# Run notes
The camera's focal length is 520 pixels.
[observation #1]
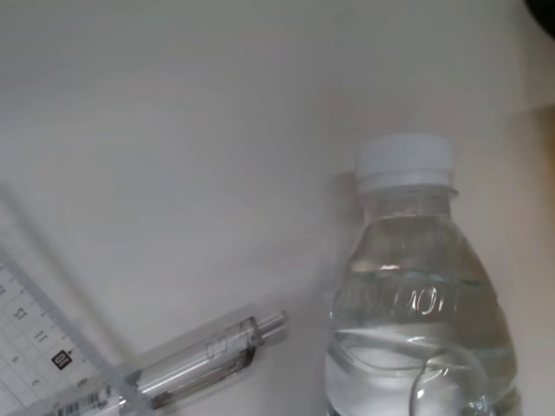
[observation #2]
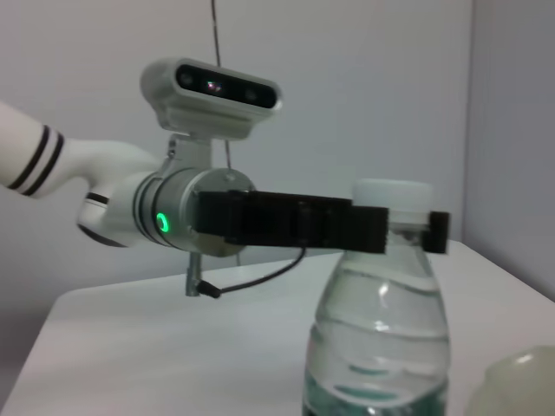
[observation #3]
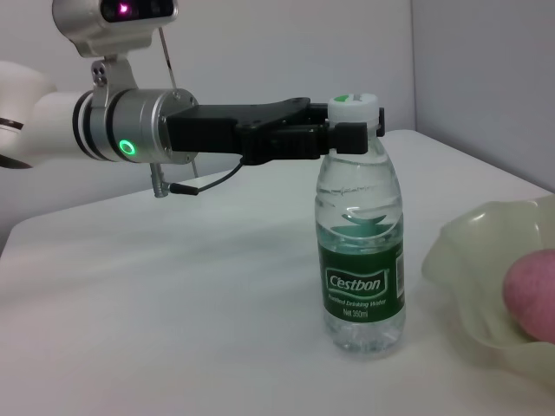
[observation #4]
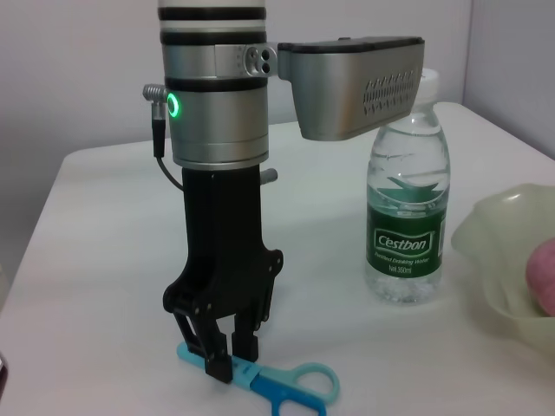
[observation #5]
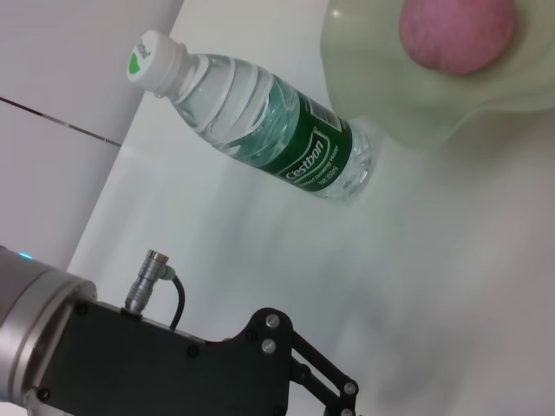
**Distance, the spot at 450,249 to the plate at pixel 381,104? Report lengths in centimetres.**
10.0

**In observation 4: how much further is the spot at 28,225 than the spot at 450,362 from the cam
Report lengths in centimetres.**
45.0

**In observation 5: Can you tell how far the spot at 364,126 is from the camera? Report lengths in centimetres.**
40.2

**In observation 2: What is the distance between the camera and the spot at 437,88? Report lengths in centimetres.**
76.9

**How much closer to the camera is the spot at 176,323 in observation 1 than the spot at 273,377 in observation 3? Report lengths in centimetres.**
18.3

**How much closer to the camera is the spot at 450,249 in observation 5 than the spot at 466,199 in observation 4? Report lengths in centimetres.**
24.3

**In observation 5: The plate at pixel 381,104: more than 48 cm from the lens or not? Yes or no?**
No.

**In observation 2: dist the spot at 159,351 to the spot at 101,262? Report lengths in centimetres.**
23.7

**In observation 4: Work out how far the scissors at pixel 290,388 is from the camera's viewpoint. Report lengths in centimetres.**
34.5

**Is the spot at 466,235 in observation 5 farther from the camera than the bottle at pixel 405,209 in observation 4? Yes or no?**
No.

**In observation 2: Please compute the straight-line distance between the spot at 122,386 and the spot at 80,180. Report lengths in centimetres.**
31.3

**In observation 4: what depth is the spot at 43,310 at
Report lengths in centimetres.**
44.4

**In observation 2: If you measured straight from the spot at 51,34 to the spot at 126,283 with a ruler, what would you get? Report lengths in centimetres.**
34.1

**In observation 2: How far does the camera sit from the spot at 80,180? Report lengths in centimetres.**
71.4

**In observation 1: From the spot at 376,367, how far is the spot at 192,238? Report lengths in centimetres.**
8.1

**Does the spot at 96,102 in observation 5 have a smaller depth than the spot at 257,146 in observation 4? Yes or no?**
No.

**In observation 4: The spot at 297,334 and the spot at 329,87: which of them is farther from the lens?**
spot at 297,334

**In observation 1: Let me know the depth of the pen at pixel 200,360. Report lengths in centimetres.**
18.1

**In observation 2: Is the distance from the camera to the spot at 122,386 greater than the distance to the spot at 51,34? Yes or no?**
No.

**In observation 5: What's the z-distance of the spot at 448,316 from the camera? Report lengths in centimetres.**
30.7

